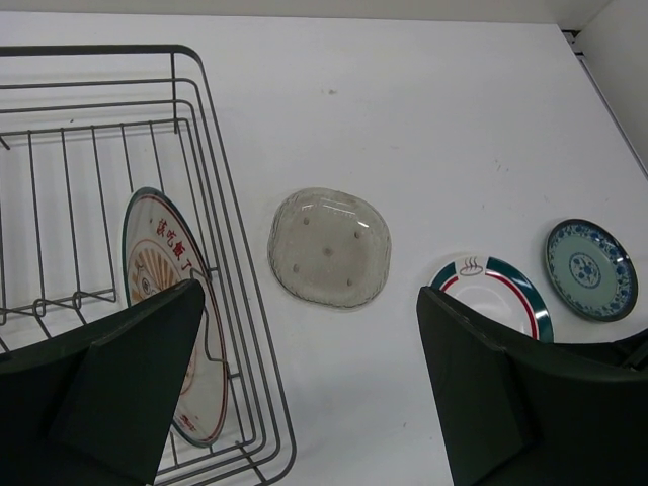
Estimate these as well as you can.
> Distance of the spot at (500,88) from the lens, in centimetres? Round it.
Approximately 66 cm.
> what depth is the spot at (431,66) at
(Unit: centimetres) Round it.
I'd estimate 64 cm.
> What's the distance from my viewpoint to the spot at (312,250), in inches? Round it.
19 in.
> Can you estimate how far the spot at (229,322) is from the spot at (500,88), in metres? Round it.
Straight line: 0.58 m.
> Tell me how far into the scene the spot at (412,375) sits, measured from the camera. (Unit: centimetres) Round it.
The camera is 45 cm from the spot at (412,375).
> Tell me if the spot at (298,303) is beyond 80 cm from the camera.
no
